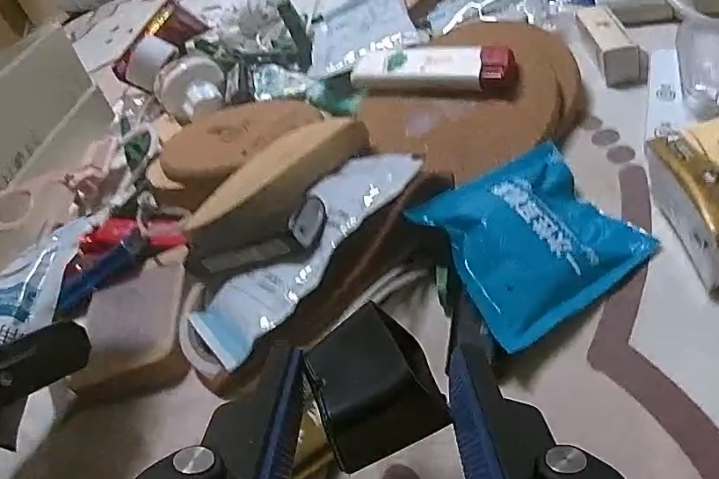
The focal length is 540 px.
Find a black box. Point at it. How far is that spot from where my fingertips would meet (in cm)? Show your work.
Where the fingertips would meet: at (383, 370), depth ≈ 12.9 cm
Black box: at (374, 388), depth ≈ 10.5 cm
Ahead = object depth - fingertip depth = 10.5 - 12.9 = -2.4 cm
Right of the fingertips ≈ -0.2 cm
Down from the fingertips ≈ -0.3 cm
Total distance = √(ahead² + right² + down²) = √((-2.4)² + (-0.2)² + (-0.3)²) = 2.4 cm
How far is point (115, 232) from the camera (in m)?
0.280
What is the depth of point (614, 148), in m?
0.207
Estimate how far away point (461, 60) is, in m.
0.235
